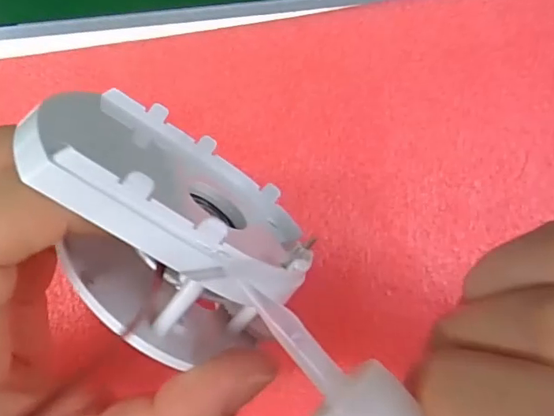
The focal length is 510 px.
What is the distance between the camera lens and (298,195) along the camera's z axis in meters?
0.28

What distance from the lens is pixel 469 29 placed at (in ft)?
0.96

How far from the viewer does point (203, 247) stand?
0.349ft

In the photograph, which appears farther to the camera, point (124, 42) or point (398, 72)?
point (398, 72)

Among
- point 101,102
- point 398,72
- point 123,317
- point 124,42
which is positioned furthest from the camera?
point 398,72

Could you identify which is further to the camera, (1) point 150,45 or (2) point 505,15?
(2) point 505,15

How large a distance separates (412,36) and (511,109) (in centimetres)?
6.9

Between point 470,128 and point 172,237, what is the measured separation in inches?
9.10

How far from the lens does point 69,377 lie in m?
0.13

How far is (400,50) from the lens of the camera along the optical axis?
0.29 metres

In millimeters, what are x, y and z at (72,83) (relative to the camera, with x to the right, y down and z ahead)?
(-109, -66, 256)

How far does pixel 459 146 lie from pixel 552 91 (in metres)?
0.06

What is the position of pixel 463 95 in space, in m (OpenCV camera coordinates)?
(0.104, -0.064, 0.290)

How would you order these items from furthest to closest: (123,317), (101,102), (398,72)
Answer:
1. (398,72)
2. (101,102)
3. (123,317)

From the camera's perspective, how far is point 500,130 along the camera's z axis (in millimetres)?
292

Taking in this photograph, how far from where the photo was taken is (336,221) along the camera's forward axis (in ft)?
0.91

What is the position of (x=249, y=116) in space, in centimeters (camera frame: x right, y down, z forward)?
(-1.6, -5.1, 27.3)

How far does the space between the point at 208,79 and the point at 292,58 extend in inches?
1.91

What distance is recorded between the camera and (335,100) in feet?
0.92

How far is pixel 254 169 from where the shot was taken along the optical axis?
27.1 centimetres

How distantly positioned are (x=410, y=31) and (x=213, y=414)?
0.24 meters

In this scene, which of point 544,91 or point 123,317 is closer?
point 123,317
